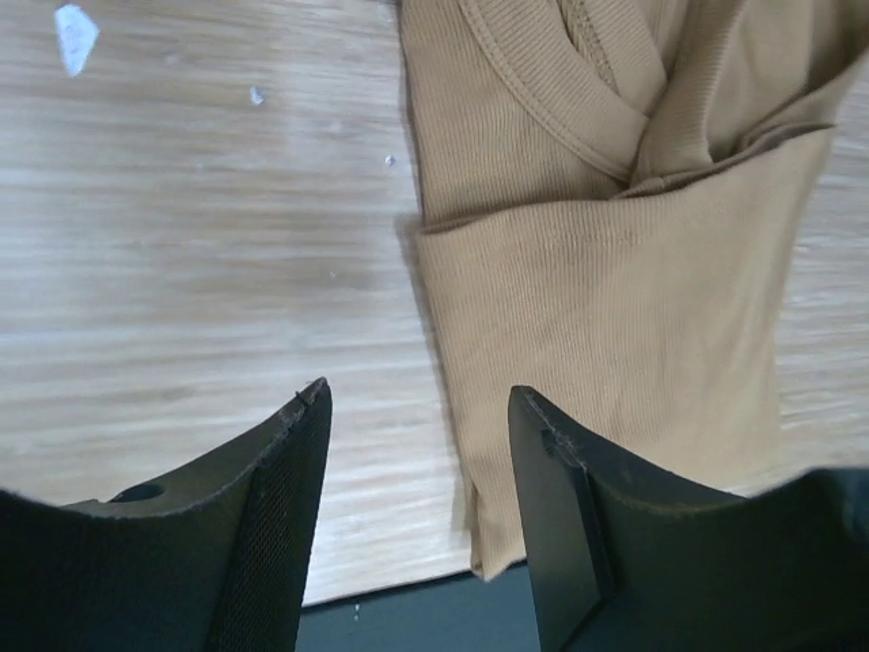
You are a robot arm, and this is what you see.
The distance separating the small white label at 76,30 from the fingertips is 13.4 cm.
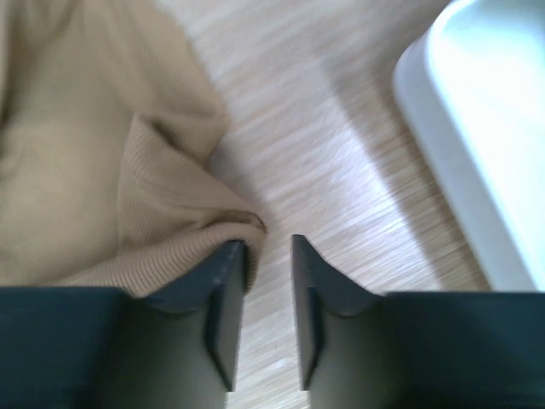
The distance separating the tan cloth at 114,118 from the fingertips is 10.2 cm.
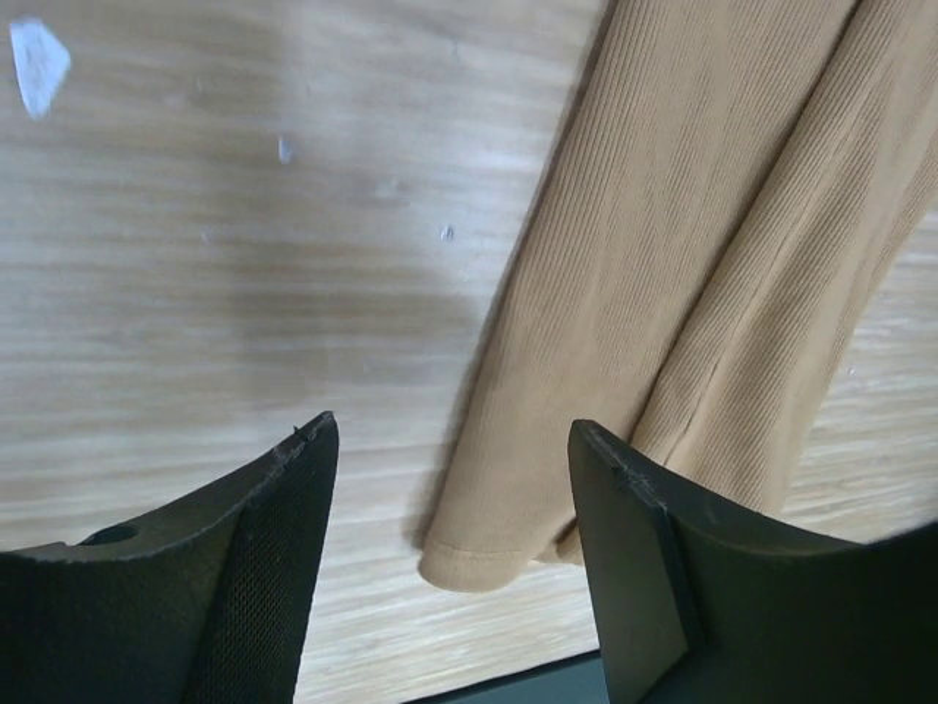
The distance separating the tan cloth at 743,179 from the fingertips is 12.4 cm.
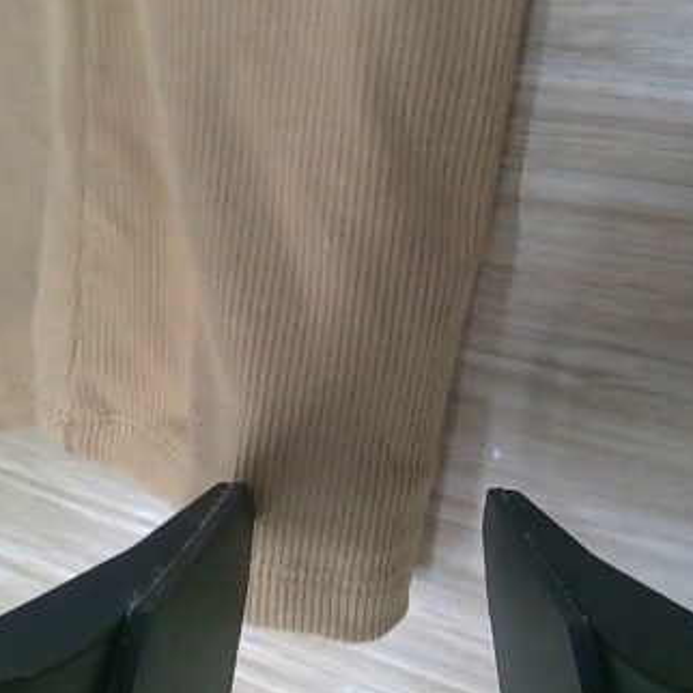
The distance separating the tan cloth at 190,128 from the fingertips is 7.4 cm.
